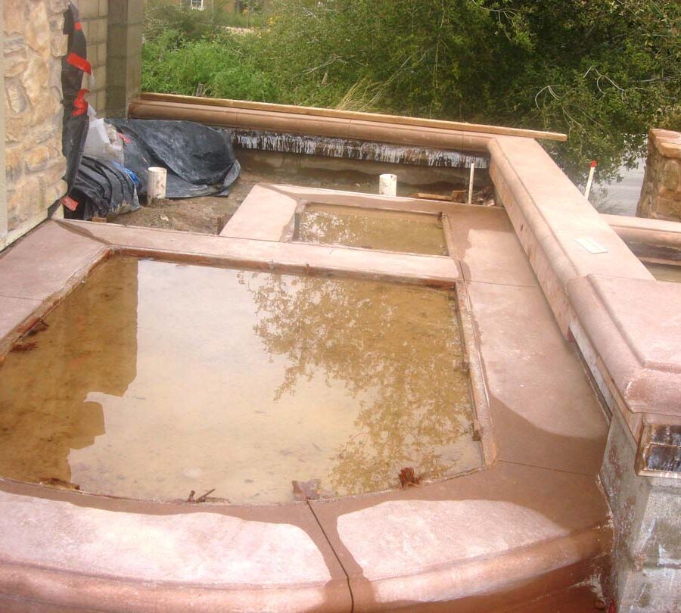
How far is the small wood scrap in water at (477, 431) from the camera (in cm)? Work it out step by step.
Edge pixels: (476, 420), (476, 441)
Physical size ≈ 8.4 cm
Size in pixels = 441 - 420 = 21 px
Focal length ≈ 800 px
Depth = focal length * physical size / size in pixels = 800 * 8.4 / 21 = 320.0 cm
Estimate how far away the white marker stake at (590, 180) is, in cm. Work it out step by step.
Edge pixels: (594, 160), (585, 198)
Physical size ≈ 28.0 cm
Size in pixels = sqrt((594 - 585)^2 + (198 - 160)^2) = 39 px
Depth = focal length * physical size / size in pixels = 800 * 28.0 / 39 = 574.4 cm
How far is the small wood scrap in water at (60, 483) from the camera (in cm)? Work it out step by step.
Edge pixels: (40, 479), (80, 486)
Physical size ≈ 13.3 cm
Size in pixels = sqrt((80 - 40)^2 + (486 - 479)^2) = 41 px
Depth = focal length * physical size / size in pixels = 800 * 13.3 / 41 = 259.5 cm
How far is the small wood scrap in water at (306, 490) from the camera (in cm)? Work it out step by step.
Edge pixels: (292, 490), (320, 490)
Physical size ≈ 9.7 cm
Size in pixels = 320 - 292 = 28 px
Depth = focal length * physical size / size in pixels = 800 * 9.7 / 28 = 277.1 cm
